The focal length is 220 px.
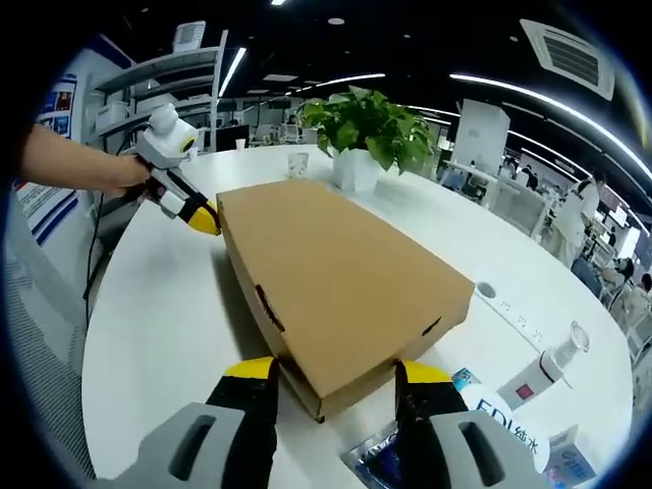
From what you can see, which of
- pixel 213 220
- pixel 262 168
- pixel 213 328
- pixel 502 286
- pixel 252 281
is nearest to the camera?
pixel 252 281

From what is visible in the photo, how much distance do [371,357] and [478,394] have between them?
0.10m

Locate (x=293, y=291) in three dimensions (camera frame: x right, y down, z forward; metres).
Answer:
(-0.026, 0.018, 0.127)

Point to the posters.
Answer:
[62, 114]

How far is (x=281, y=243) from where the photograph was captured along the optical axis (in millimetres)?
167

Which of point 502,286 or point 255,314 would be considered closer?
point 255,314

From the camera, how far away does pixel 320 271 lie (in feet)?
0.47

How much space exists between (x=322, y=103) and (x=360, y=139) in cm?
17.4

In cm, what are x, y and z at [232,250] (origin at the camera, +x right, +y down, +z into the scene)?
(-9.6, -1.1, 18.2)

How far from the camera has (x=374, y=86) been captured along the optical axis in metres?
4.33

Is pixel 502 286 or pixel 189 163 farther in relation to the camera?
pixel 189 163

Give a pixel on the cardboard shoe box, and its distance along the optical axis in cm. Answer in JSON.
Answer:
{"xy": [341, 279], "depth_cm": 13.9}

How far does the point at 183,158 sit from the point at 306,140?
588.1cm

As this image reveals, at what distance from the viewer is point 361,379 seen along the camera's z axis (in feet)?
0.30

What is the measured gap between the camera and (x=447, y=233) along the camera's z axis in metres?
0.45

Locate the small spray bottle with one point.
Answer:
(543, 375)

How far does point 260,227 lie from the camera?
7.36 inches

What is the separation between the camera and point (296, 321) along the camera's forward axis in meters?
0.11

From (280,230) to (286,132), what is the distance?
19.396 feet

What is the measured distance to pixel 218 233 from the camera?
0.843 feet
